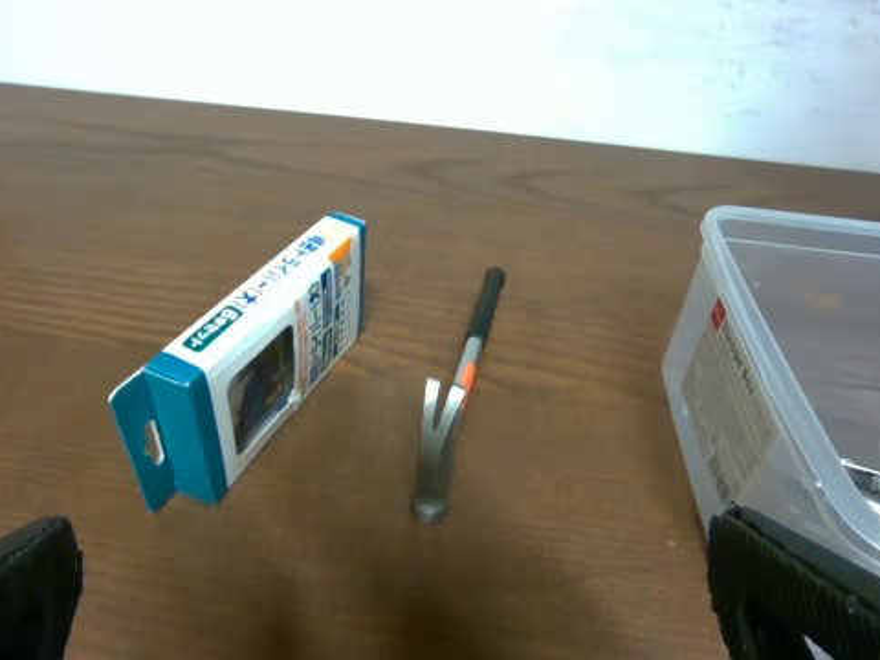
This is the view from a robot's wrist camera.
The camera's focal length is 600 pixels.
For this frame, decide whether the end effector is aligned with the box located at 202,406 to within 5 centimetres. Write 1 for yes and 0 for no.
0

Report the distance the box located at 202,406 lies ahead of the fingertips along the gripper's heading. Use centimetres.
11.8 centimetres

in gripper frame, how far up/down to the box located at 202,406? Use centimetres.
down: 5.2 centimetres

